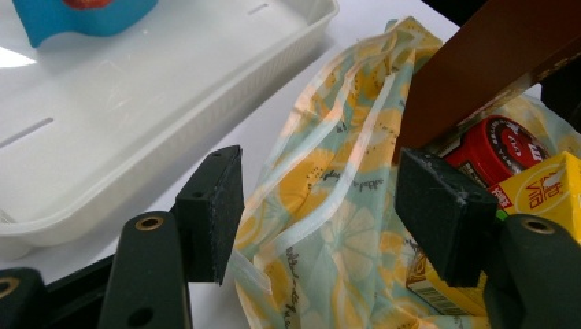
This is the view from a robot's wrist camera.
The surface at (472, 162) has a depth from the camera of 21.2 centimetres.
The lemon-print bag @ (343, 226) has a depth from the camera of 14.4 centimetres.
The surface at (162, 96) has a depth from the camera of 21.1 centimetres.
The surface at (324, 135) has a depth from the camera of 17.3 centimetres.
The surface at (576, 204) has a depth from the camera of 13.8 centimetres.
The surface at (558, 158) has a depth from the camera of 16.4 centimetres.
